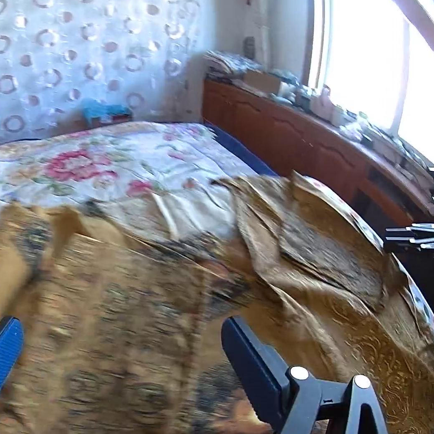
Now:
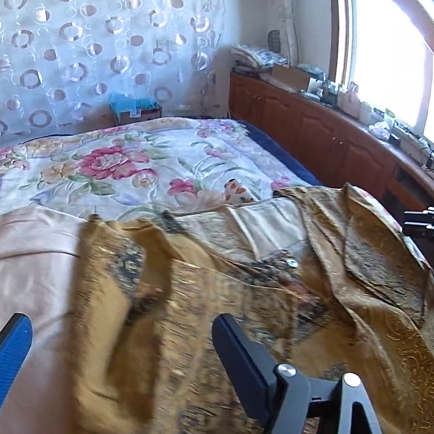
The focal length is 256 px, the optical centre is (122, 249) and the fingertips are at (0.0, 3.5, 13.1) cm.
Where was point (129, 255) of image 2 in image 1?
[36, 230]
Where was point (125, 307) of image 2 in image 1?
[24, 273]
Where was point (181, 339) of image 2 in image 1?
[66, 301]
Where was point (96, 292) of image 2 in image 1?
out of view
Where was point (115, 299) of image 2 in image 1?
[14, 264]
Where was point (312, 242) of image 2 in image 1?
[241, 224]
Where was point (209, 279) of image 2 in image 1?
[109, 251]
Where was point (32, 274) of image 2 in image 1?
out of view
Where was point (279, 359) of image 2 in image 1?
[186, 335]
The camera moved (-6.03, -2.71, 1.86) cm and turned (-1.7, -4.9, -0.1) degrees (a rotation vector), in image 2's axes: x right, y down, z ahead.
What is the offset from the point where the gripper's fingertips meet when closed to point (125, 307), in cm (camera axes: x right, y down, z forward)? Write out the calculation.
In image 1: (24, 273)
Lens distortion: too large to triangulate
Depth ≈ 16.8 cm
Right of the camera = (x - centre x) · depth / focal length = (125 - 122) · 16.8 / 256 = 0.2 cm
Down from the camera = (y - centre y) · depth / focal length = (307 - 249) · 16.8 / 256 = 3.8 cm
From the fingertips = (right, down, depth) - fingertips = (0.2, 3.8, 16.8) - (0.0, 3.5, 13.1) = (0.2, 0.3, 3.7) cm
If I closed now, would that point be between the fingertips? no
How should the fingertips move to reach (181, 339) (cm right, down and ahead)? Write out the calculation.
In image 1: (66, 301)
Lens distortion: small
Without the rotation = (66, 301) rotated by (1.7, 4.9, 0.1) degrees = (89, 292)
Parallax in x = 89 - 181 = -92 px
Pixels from centre = 89 - 122 = -33 px
Depth = (focal length · move right - pixels from centre · move ahead) / parallax = (256 · (-6.03) - (-33) · 1.86) / (-92) = (-1543.68 - (-61.38)) / (-92) = -1482.3 / (-92) = 16.1 cm
Right of the camera ≈ 4.0 cm
Down from the camera ≈ 6.0 cm
From the fingertips = (right, down, depth) - fingertips = (4.0, 6.0, 16.1) - (0.0, 3.5, 13.1) = (4.0, 2.5, 3.0) cm
If I closed now, would that point be between the fingertips? no
